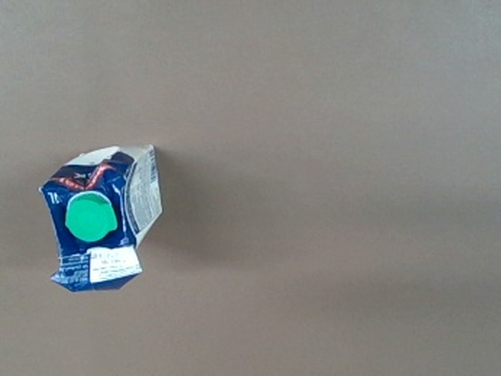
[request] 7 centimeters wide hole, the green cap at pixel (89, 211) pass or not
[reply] Yes
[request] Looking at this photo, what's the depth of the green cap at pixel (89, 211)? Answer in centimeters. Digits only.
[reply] 37.4
